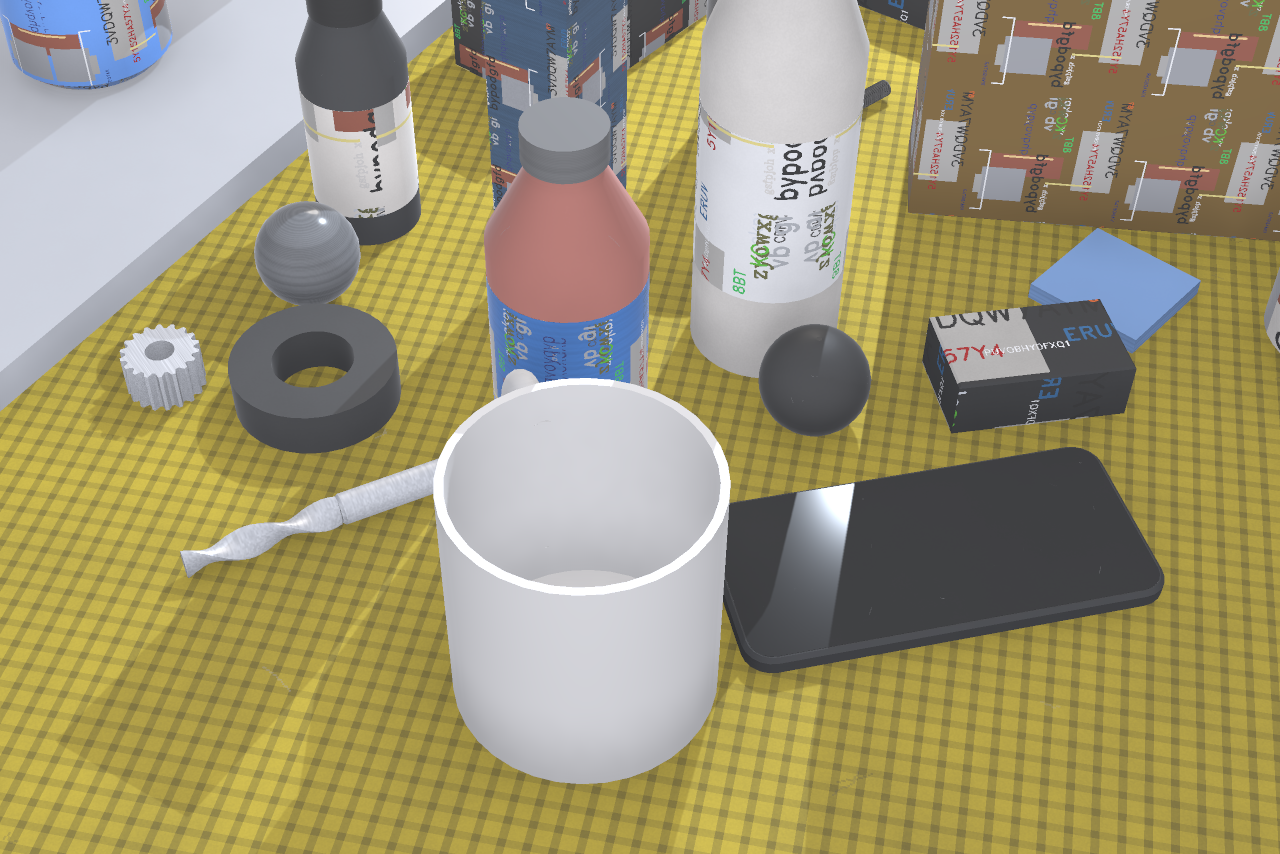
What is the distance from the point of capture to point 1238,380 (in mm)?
730

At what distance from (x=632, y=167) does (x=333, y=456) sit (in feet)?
0.705

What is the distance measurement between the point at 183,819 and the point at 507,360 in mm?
188

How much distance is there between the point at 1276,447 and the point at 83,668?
45.0 centimetres

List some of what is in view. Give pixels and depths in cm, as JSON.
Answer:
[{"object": "mug", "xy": [578, 524], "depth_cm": 63.3}, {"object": "phone", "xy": [931, 559], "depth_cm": 65.1}]

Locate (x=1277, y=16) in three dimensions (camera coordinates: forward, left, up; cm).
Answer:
(71.4, -25.0, 16.1)

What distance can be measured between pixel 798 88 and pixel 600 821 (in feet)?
0.842

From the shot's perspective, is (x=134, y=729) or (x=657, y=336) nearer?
(x=134, y=729)

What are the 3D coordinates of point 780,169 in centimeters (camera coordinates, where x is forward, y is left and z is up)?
(65.4, -5.0, 9.2)

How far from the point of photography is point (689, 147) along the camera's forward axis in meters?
0.835

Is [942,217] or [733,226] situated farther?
[942,217]

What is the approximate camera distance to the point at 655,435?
0.593 meters

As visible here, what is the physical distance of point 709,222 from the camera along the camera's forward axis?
68.8cm

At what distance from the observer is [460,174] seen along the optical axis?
2.688 ft

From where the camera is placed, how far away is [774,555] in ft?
2.137

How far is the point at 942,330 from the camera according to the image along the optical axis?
27.98 inches

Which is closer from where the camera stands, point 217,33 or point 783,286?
point 783,286

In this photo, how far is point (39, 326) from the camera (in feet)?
2.363
